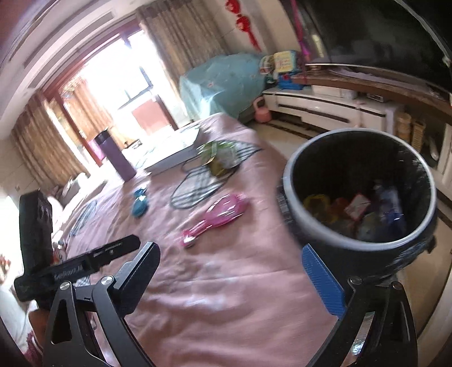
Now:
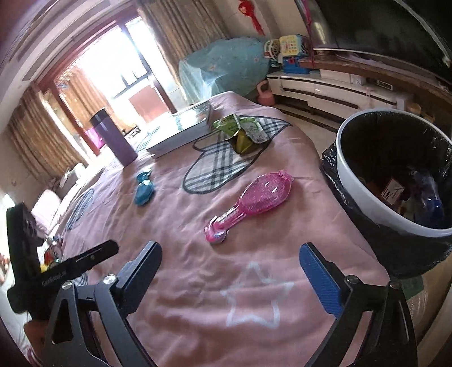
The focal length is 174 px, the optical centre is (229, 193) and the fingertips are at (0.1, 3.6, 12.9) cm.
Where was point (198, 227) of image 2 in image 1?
[176, 235]
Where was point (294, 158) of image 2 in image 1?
[253, 181]
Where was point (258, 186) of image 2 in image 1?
[221, 204]
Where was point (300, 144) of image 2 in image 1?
[263, 168]
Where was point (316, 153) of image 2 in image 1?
[278, 175]
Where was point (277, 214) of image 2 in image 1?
[232, 226]
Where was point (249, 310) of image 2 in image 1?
[203, 296]
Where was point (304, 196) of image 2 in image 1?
[254, 213]
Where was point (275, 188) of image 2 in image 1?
[233, 206]
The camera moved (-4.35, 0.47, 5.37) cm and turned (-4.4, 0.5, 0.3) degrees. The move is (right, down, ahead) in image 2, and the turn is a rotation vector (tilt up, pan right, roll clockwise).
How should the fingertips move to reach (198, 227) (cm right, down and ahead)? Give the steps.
In image 1: (176, 235)
Lens distortion: too large to triangulate
Estimated depth: about 19.3 cm
Right of the camera = (x - centre x) * depth / focal length = (198 - 229) * 19.3 / 174 = -3.4 cm
Down from the camera = (y - centre y) * depth / focal length = (227 - 193) * 19.3 / 174 = 3.8 cm
Offset = (right, down, depth) - fingertips = (-3.4, 3.8, 19.3) - (0.1, 3.6, 12.9) = (-3.5, 0.2, 6.4) cm
Between the fingers? no
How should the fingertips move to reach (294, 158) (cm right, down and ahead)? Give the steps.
In image 1: (253, 181)
Lens distortion: too large to triangulate
Estimated depth: about 19.0 cm
Right of the camera: about 7.5 cm
Down from the camera: about -4.1 cm
Offset = (right, down, depth) - fingertips = (7.5, -4.1, 19.0) - (0.1, 3.6, 12.9) = (7.4, -7.7, 6.1) cm
Between the fingers? no
